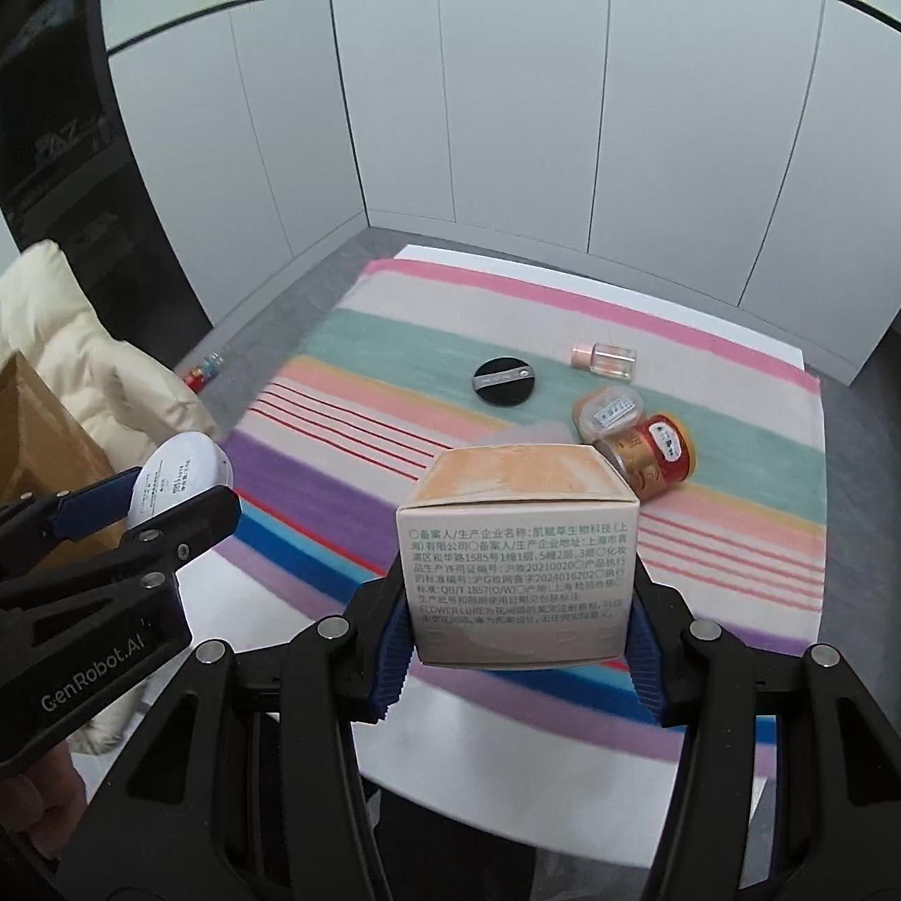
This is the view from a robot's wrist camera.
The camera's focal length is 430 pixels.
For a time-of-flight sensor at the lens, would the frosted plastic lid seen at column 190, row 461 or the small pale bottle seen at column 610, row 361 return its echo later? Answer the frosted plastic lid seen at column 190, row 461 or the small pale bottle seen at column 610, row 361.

the small pale bottle

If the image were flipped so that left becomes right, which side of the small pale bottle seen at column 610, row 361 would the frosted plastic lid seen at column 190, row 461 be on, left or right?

right

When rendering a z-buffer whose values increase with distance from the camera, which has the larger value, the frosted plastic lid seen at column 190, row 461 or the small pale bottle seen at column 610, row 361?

the small pale bottle

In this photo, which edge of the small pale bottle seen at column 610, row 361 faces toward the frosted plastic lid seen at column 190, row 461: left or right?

left

